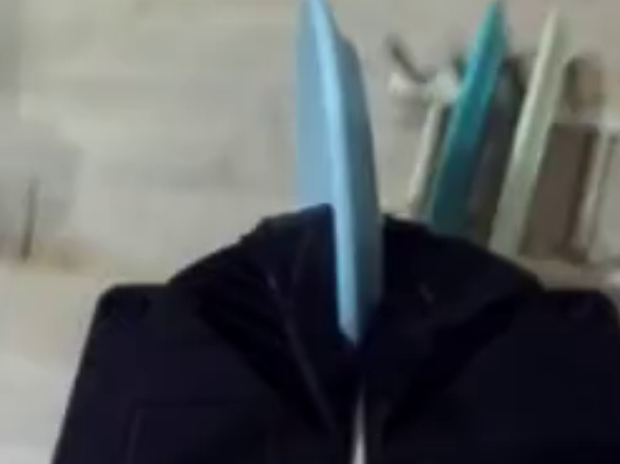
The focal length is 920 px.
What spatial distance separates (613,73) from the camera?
0.42 metres

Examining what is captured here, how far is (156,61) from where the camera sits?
1.636 feet

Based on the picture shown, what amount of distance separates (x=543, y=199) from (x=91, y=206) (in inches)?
9.36

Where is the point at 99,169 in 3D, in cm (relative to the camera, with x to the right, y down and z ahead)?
(-11.3, -3.4, 50.0)

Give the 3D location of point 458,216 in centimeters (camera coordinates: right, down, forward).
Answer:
(5.5, -0.6, 33.7)

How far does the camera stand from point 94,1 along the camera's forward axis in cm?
51.8

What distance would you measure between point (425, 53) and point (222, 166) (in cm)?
11.9

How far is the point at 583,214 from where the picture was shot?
16.12 inches

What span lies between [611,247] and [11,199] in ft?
1.05

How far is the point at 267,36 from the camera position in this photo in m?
0.48

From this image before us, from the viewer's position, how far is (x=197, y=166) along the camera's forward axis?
0.48m

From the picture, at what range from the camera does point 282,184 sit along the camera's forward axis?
464mm

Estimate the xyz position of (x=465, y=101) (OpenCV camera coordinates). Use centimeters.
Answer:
(5.5, -4.6, 31.9)

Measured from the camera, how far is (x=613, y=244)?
1.338 ft

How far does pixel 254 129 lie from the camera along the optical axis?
0.47 metres
